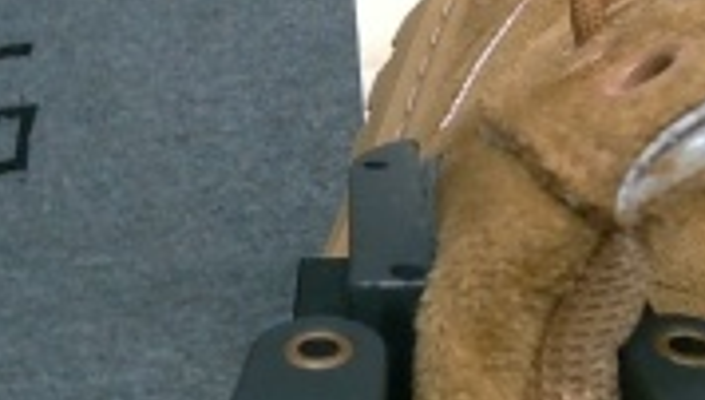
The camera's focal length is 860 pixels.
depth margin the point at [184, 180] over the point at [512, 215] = 37.3 inches
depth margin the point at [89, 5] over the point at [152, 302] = 7.6 inches
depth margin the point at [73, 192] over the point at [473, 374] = 38.2 inches
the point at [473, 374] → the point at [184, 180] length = 38.4 inches
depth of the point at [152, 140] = 41.6 inches
